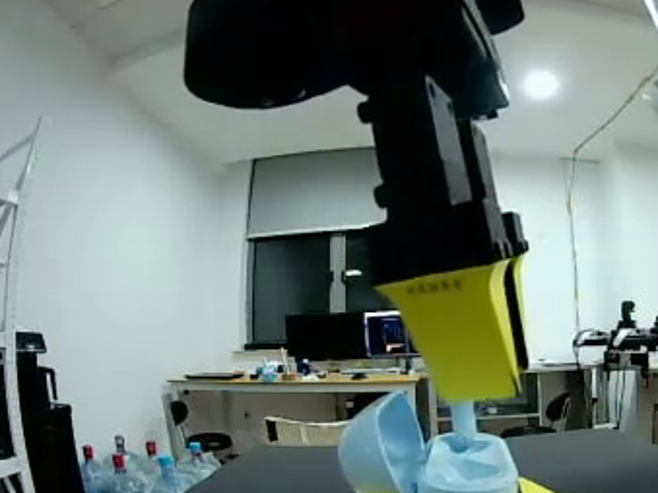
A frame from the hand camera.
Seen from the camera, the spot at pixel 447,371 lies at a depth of 0.091 m.
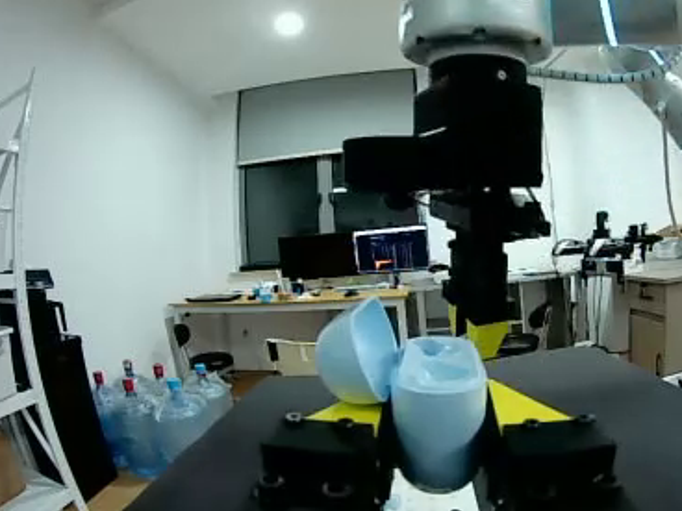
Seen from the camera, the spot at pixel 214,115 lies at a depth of 3.304 m.
